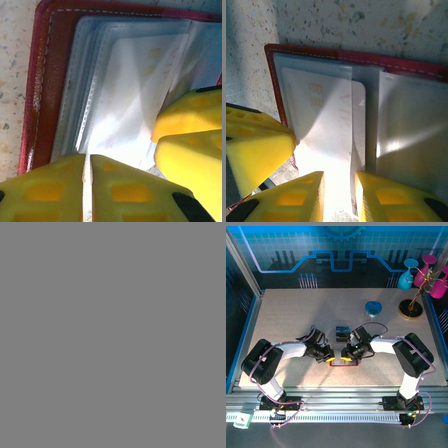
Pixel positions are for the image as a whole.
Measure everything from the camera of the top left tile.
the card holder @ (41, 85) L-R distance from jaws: left by 14 millimeters
